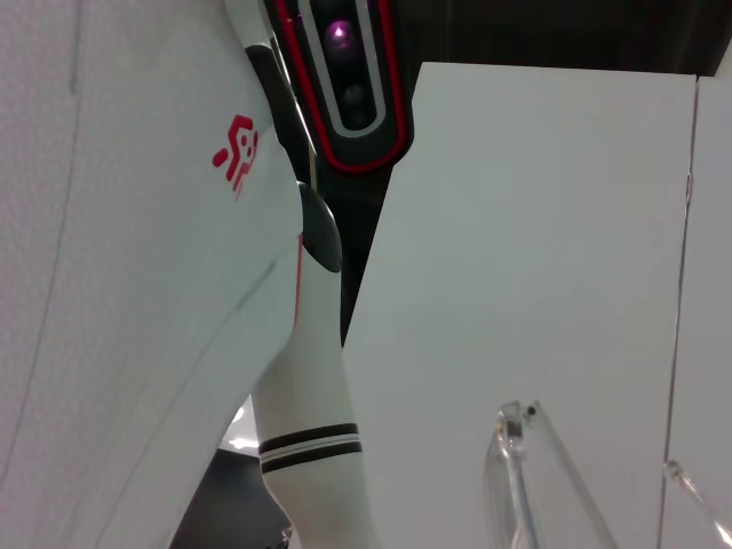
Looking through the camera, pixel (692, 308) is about 85 cm away.
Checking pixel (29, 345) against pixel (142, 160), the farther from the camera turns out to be pixel (142, 160).
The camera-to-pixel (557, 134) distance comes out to 99 cm.
